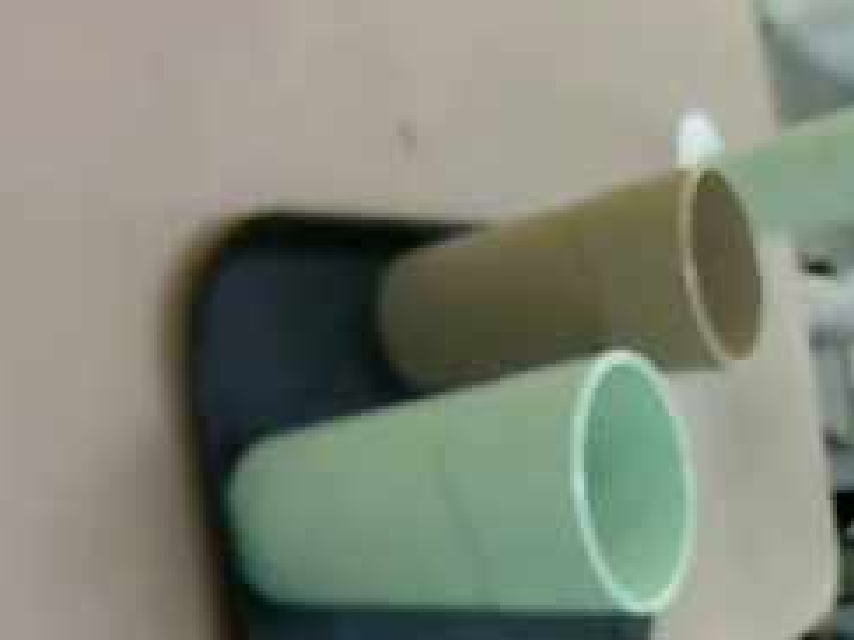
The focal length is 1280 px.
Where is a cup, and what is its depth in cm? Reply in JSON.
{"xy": [530, 491], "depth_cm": 39.0}
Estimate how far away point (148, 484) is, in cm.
44.3
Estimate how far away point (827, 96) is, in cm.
414.7
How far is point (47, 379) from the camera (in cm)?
40.7
